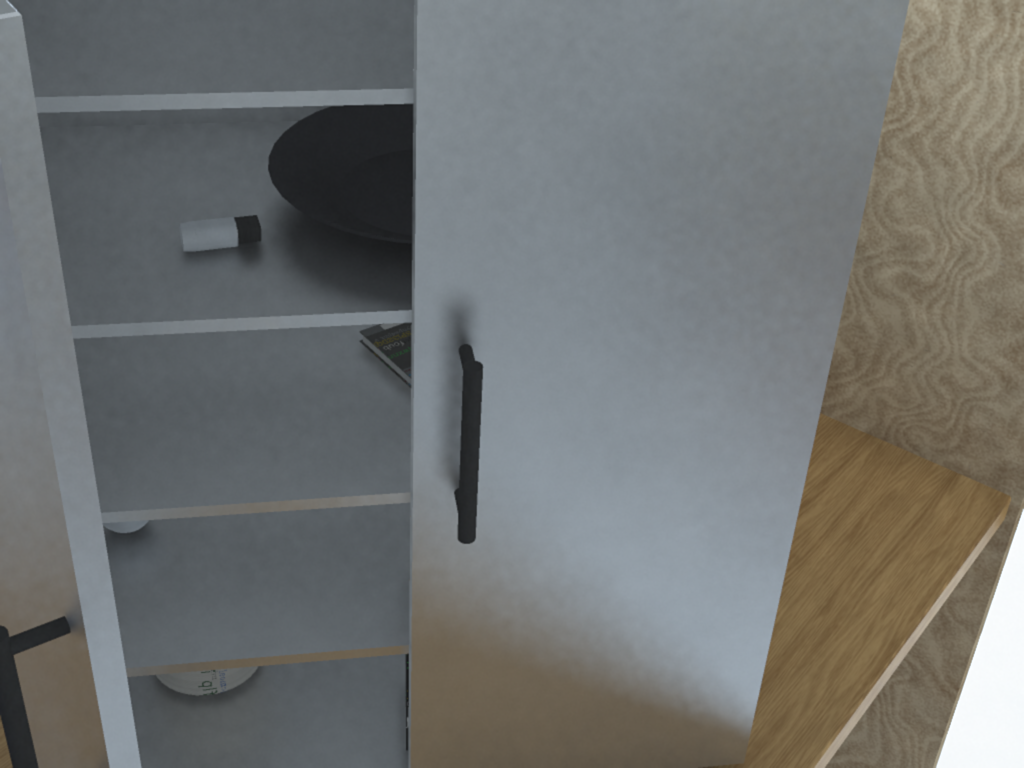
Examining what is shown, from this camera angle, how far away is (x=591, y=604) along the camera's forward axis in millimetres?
953

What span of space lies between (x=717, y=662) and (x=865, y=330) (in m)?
0.473

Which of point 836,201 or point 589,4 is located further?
point 836,201

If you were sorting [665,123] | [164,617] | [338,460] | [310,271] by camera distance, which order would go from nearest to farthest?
[665,123] → [310,271] → [338,460] → [164,617]

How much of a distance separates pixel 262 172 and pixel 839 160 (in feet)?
1.218

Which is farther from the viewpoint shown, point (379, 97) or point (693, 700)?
point (693, 700)

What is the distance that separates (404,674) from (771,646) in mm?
301

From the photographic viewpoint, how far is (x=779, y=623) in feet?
3.945

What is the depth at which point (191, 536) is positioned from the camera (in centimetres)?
104.6

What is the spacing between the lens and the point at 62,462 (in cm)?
54.9

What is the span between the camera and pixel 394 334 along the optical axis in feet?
3.323

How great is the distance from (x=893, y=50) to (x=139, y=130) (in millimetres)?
502

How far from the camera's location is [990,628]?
211.8 cm

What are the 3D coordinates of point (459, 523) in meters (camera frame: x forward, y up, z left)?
(0.849, -0.082, 0.031)

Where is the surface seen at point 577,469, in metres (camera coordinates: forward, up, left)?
(0.881, -0.052, -0.040)

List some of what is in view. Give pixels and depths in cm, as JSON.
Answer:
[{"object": "plug", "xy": [219, 233], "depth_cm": 84.5}]

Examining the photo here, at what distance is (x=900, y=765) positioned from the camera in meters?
1.599

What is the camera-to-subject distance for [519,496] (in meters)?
0.887
